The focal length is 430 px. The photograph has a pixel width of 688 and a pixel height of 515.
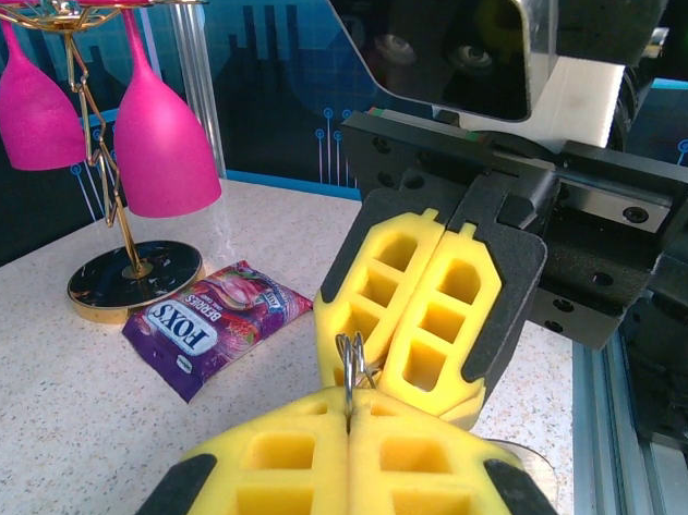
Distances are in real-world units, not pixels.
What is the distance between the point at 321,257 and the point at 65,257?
35.7cm

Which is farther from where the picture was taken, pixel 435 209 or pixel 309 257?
pixel 309 257

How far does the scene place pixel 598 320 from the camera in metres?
0.14

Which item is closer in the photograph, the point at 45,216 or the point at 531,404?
the point at 531,404

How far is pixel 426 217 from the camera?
0.12 m

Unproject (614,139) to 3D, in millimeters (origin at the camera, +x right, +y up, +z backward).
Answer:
(92, 40, -143)

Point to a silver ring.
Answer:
[349,355]

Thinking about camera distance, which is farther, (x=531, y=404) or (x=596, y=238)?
(x=531, y=404)

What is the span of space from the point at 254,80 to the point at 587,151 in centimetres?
77.1

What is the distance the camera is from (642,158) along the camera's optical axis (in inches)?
4.44

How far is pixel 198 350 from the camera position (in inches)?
15.47

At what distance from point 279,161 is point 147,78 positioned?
52.6 centimetres

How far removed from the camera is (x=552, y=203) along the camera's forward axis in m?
0.12

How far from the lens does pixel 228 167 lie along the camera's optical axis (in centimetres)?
91.4

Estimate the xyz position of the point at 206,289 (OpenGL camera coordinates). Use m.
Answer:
(-0.148, -0.034, -0.457)

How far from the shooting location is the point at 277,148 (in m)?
0.84

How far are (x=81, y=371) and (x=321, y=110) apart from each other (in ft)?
1.83

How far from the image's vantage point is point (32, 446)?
1.094ft
